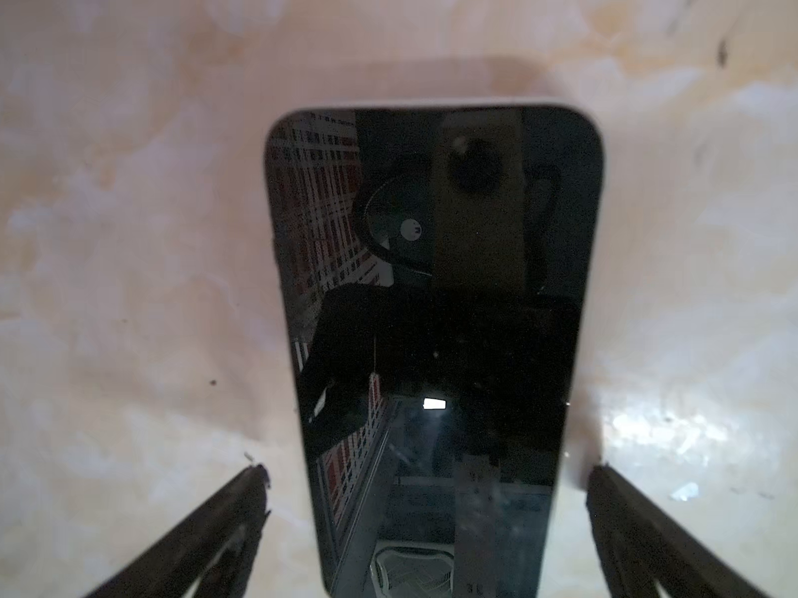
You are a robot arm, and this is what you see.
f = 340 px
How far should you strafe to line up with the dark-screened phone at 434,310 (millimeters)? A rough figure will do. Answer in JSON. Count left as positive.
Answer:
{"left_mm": -3}
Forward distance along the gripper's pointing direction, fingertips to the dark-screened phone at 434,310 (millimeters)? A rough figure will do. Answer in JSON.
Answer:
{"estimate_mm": 16}
